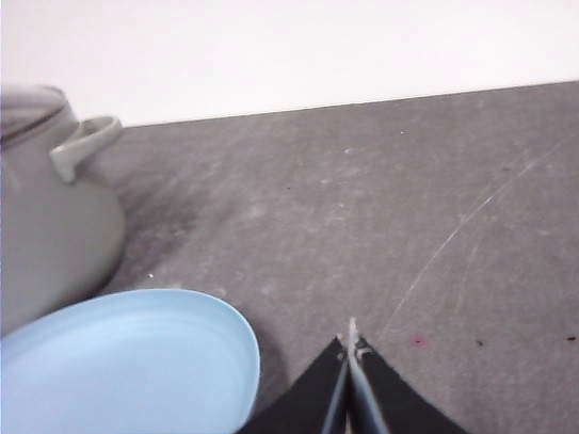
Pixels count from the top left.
Query: To get the tool pointing straight at the plate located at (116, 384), which way do I go and by how much (centimeters)?
Result: Left by 14.3cm, then down by 10.9cm.
Query: Please say if the steamer is on the left or right of the tool.
Result: Left.
Query: What's the approach-axis offset to the steamer from the fingertips (centimeters)?
Result: 20.3cm.
Query: What depth would a depth sensor at the camera report for the plate (centimeters)?
Result: 29.7cm.
